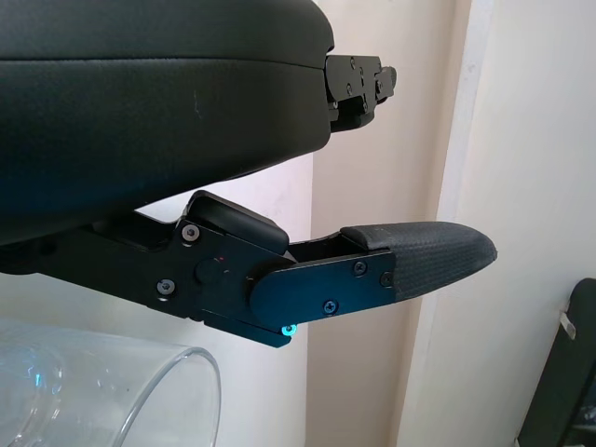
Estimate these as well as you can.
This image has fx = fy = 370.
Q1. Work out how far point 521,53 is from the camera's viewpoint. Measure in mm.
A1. 585 mm

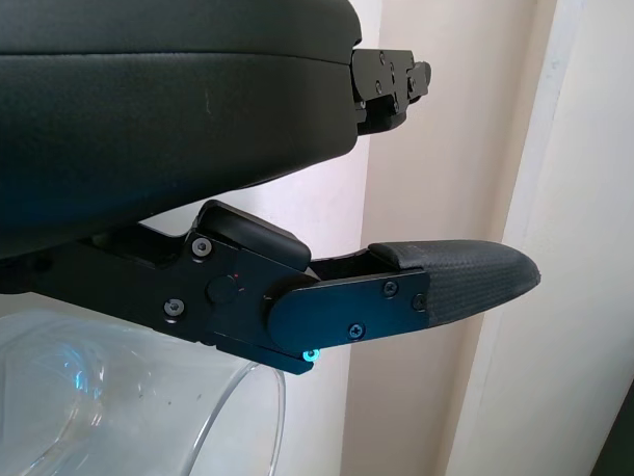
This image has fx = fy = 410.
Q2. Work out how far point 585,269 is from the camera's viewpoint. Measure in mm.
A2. 618 mm

